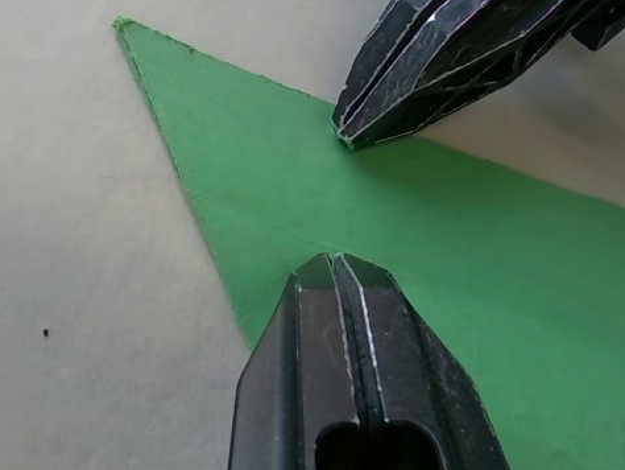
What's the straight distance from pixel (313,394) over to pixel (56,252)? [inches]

2.3

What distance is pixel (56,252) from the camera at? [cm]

9.3

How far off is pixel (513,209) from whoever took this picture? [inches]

4.7

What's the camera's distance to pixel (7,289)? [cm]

8.9

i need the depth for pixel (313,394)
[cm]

6.0

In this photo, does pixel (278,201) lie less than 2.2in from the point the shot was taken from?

Nope.

